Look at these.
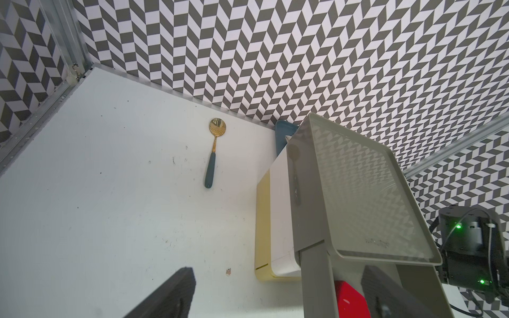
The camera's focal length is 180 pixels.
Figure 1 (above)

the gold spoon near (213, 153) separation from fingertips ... 360 mm
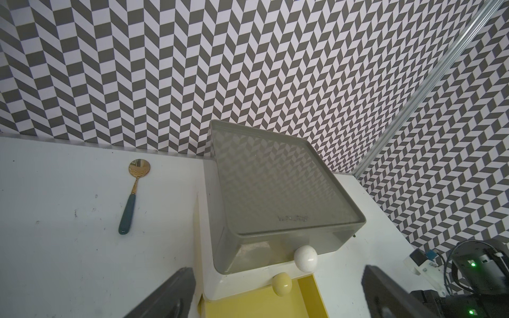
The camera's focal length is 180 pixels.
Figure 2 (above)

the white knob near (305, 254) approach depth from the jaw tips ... 84 mm
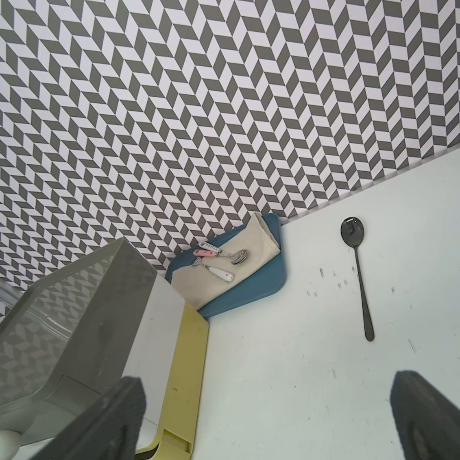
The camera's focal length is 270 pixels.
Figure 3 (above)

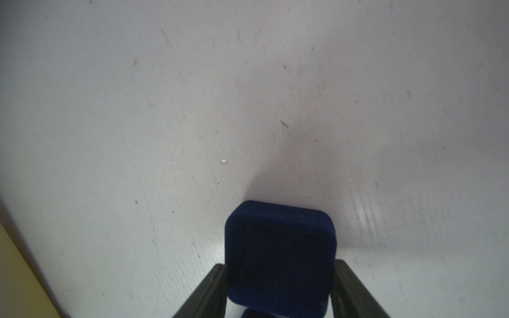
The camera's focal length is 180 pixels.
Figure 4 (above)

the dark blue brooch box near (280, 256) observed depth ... 89 mm
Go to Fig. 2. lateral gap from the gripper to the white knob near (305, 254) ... right: 41 mm
